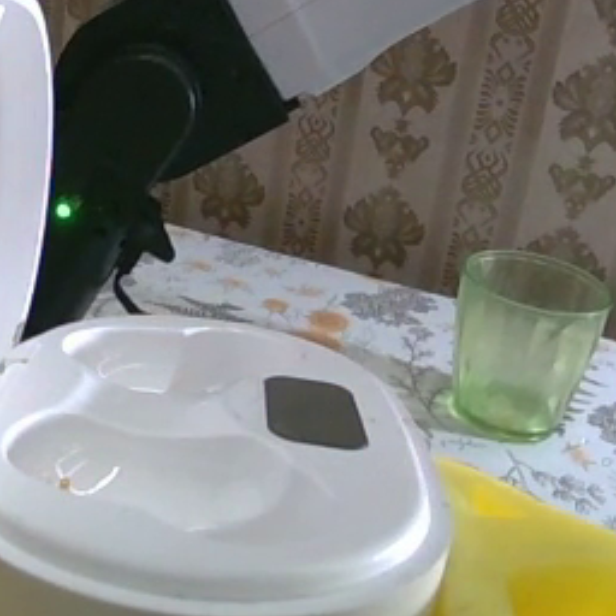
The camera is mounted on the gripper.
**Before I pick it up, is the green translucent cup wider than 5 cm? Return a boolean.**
True

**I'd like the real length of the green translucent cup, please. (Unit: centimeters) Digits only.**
10.9

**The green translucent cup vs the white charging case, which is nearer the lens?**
white charging case

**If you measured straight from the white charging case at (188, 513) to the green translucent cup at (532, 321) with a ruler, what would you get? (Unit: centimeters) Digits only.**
48.5

